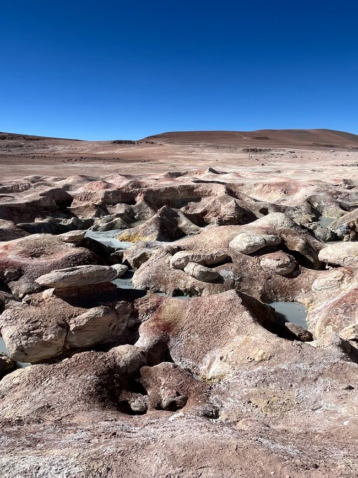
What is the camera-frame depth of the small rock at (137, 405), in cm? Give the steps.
Opposite edges: (128, 404), (147, 404)
Actual span across the line of sight ≈ 25.8 cm
Span in pixels = 147 - 128 = 19 px
Focal length ≈ 350 px
Depth = focal length * actual span / span in pixels = 350 * 25.8 / 19 = 475.3 cm
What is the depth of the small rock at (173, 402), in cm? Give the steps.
Opposite edges: (162, 403), (186, 402)
Actual span across the line of sight ≈ 33.7 cm
Span in pixels = sqrt((186 - 162)^2 + (403 - 402)^2) = 24 px
Depth = focal length * actual span / span in pixels = 350 * 33.7 / 24 = 491.5 cm
